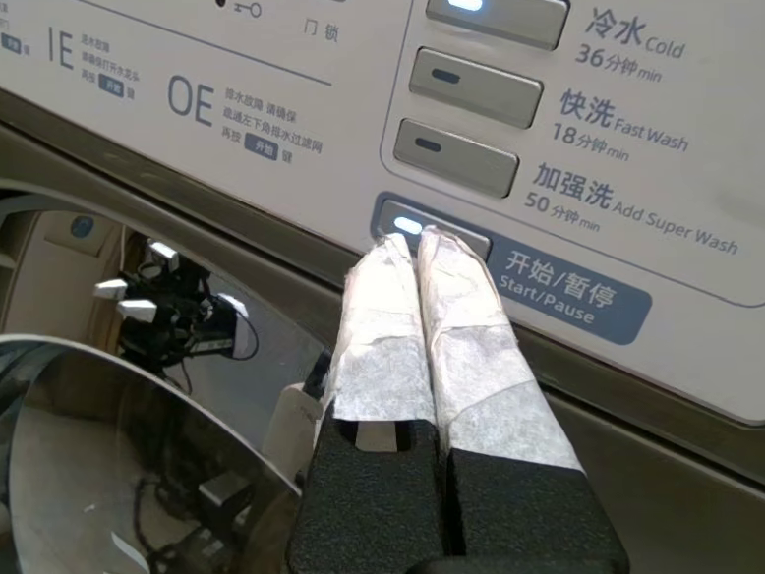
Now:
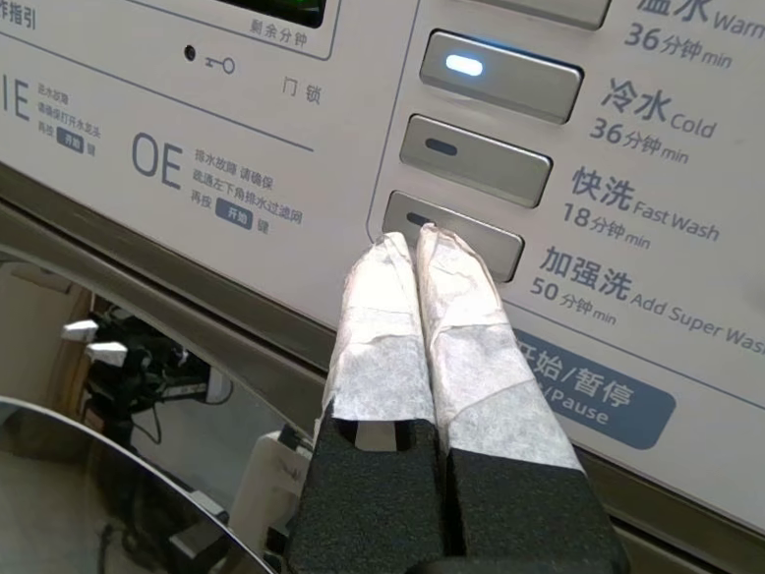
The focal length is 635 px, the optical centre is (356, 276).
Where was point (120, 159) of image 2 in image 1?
[157, 101]
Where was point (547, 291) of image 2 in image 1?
[539, 204]
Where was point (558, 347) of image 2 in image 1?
[549, 255]
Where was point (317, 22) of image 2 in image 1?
out of view
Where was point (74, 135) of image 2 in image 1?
[115, 80]
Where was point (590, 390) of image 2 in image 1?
[578, 293]
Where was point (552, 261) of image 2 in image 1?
[543, 177]
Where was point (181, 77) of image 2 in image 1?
[212, 22]
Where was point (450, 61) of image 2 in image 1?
out of view
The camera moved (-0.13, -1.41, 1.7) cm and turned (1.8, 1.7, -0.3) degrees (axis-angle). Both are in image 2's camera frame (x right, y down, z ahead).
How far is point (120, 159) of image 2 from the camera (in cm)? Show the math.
In image 1: (157, 101)
Lens distortion: small
Without the rotation = (157, 101) rotated by (-1.8, -1.7, 0.3) degrees = (139, 120)
Disparity in y = 120 - 159 = -39 px
Pixels from centre = 120 - 276 = -156 px
Depth = (focal length × move down - pixels from centre × move ahead) / disparity = (635 × (-1.41) - (-156) × 1.7) / (-39) = (-895.35 - (-265.2)) / (-39) = -630.15 / (-39) = 16.2 cm
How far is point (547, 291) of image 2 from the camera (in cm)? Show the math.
In image 1: (539, 204)
Lens distortion: small
Without the rotation = (539, 204) rotated by (-1.8, -1.7, 0.3) degrees = (519, 226)
Disparity in y = 226 - 291 = -65 px
Pixels from centre = 226 - 276 = -50 px
Depth = (focal length × move down - pixels from centre × move ahead) / disparity = (635 × (-1.41) - (-50) × 1.7) / (-65) = (-895.35 - (-85)) / (-65) = -810.35 / (-65) = 12.5 cm
